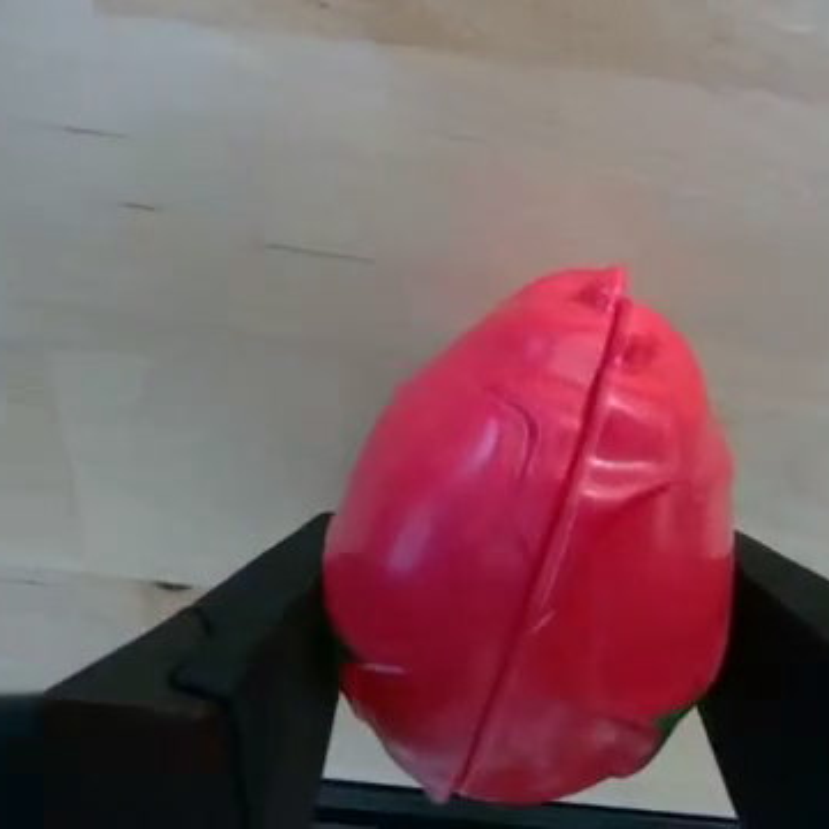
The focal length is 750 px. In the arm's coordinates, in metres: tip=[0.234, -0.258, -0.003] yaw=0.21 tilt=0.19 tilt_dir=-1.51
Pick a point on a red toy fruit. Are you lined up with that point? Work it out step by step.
Red toy fruit: at (533, 574)
Where the gripper would land: (523, 551)
Gap right in the image ≈ -0.001 m
Gap up in the image ≈ 0.022 m, after correcting for the viewing angle (in raw pixels, the point is below the landing spot)
Image right, in the arm's axes = (cos(yaw), sin(yaw)) = (cos(0.21), sin(0.21)) = (0.978, 0.208)
Image up, in the arm's axes = (-sin(yaw), cos(yaw)) = (-0.208, 0.978)
Move = gap right × image right + gap up × image up = -0.001 × (0.978, 0.208) + 0.022 × (-0.208, 0.978) = (-0.006, 0.021) m
Goal = tip + move = (0.234, -0.258) + (-0.006, 0.021) = (0.228, -0.237) m
Distance to move = √((-0.006)² + 0.021²) = 0.022 m
Lined up (within 0.02 m)? 0.022 ≥ 0.02, so no
